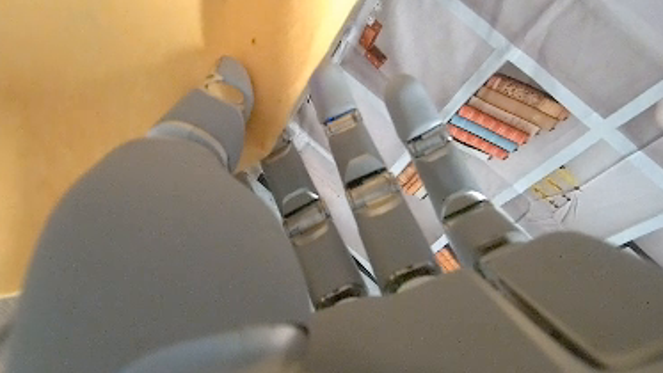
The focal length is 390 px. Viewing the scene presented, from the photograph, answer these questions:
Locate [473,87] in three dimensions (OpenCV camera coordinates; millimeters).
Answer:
(204, -135, 644)

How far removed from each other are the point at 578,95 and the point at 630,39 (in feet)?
0.246

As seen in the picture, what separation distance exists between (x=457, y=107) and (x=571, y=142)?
0.155 metres

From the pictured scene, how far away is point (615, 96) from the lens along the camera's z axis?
564 millimetres

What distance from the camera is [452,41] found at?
62.1 cm

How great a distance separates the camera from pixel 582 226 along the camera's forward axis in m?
0.681

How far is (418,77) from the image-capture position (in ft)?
2.211

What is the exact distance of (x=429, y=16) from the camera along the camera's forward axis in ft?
2.028

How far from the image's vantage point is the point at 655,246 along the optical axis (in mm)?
645

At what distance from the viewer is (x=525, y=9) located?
21.99 inches

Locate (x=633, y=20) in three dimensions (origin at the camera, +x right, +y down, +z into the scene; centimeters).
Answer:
(33.0, -17.0, 51.7)

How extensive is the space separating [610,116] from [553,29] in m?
0.128

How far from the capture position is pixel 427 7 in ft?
2.009

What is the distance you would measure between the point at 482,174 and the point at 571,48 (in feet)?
0.711

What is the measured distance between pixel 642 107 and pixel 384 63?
1.086 ft

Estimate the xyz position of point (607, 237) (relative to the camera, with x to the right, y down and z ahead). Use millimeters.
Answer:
(401, 71, 673)

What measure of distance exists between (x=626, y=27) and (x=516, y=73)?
0.117m

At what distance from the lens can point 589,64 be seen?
560mm
